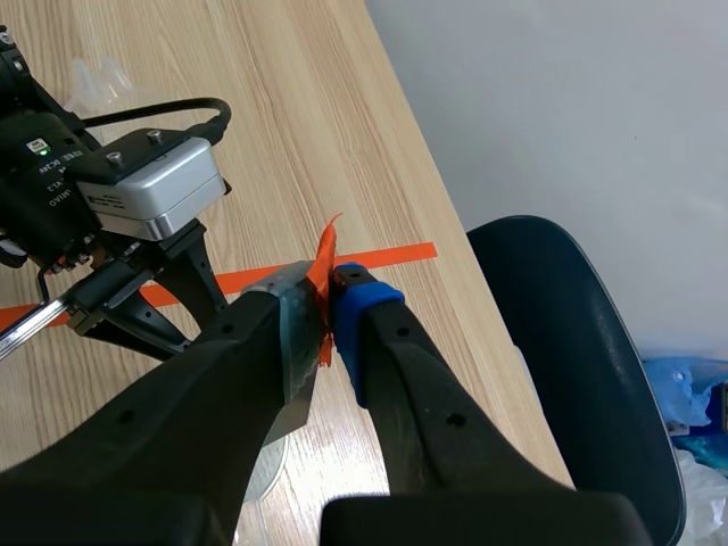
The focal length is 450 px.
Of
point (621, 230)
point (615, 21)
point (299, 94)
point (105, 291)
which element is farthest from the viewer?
point (621, 230)

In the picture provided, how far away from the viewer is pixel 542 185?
1134mm

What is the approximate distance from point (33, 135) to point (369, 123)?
429 mm

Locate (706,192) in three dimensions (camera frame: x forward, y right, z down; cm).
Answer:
(103.1, 78.8, -18.3)

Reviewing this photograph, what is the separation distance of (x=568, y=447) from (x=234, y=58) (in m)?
0.620

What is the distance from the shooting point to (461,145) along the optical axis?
42.96 inches

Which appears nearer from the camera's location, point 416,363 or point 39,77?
point 416,363

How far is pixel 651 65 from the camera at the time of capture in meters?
0.832

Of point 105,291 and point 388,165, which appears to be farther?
point 388,165

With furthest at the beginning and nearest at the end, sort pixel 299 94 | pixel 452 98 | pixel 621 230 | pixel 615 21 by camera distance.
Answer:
pixel 621 230, pixel 452 98, pixel 615 21, pixel 299 94

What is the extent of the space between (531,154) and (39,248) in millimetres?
1049

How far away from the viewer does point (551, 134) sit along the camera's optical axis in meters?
1.007

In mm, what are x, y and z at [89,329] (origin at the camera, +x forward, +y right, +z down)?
(228, -146, 30)

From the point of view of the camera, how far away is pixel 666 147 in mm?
961

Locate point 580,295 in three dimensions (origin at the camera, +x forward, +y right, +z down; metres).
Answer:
(0.569, 0.269, 0.032)

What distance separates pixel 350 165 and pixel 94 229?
36.0 cm

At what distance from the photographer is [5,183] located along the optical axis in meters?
0.196

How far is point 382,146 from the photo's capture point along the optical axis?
57.9cm

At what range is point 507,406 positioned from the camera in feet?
1.701

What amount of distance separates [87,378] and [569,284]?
0.530m

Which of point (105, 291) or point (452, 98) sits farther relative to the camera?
point (452, 98)

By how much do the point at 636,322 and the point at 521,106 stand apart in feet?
3.254

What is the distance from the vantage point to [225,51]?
50.9 cm
